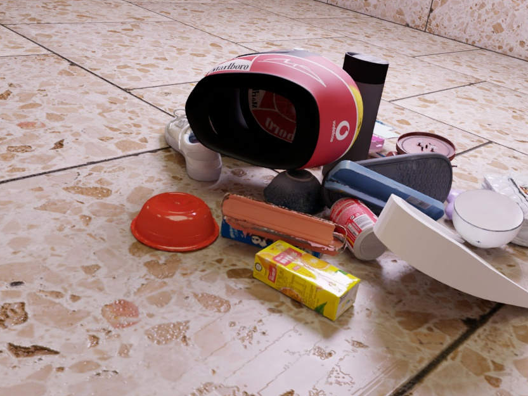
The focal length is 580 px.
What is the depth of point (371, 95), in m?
1.06
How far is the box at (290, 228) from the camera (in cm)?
83.0
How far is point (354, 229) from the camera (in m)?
0.87
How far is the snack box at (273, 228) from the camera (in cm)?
88.8
